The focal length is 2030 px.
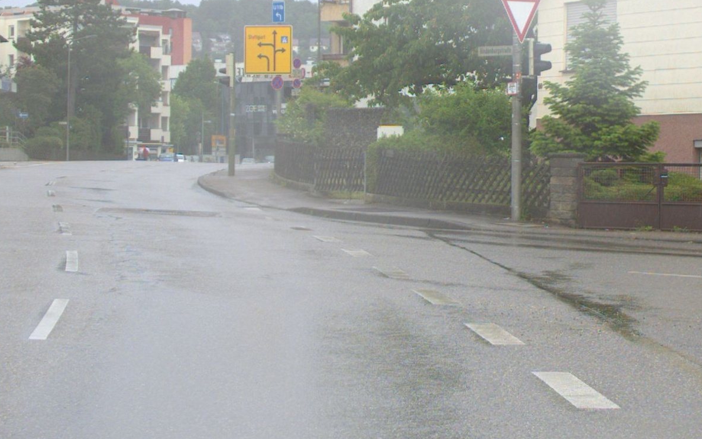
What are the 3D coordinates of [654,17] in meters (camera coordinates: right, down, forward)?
(5.40, -3.57, 35.89)

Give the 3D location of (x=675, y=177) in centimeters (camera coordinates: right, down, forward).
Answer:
(481, -61, 2993)

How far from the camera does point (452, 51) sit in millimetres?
42278

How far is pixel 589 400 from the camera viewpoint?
11517 millimetres

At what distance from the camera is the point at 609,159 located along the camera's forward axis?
104 feet

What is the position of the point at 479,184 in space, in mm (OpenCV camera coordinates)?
(2117, -565, 33348)

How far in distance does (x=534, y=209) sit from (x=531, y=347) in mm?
17682

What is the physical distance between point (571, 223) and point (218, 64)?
32.5 metres

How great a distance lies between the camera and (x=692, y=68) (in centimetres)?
3483

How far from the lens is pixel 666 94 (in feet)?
117

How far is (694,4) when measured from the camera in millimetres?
34751

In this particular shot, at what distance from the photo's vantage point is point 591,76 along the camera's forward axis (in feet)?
124

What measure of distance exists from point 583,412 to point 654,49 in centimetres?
2558

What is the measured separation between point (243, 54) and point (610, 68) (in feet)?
65.8

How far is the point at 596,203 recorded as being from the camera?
31.0 meters

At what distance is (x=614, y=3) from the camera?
3233cm

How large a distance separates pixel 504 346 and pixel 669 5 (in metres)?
22.5

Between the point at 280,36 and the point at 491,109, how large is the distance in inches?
1055
